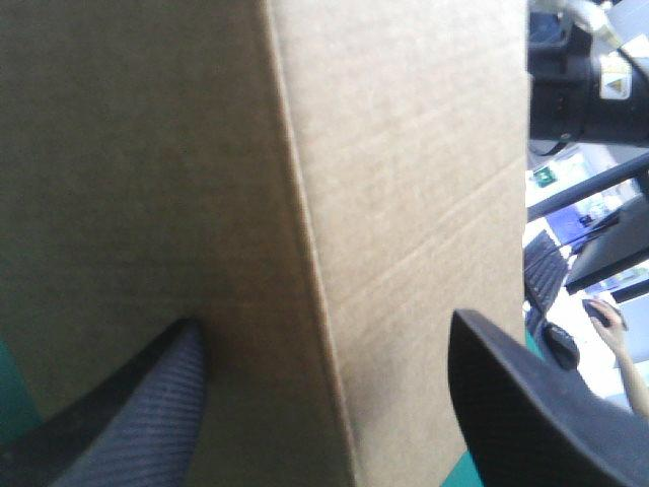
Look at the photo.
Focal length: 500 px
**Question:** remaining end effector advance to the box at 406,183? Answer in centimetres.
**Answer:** Estimated 2.4 cm.

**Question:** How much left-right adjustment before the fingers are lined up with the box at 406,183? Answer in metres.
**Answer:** 0.021 m right to line up with the box at 406,183.

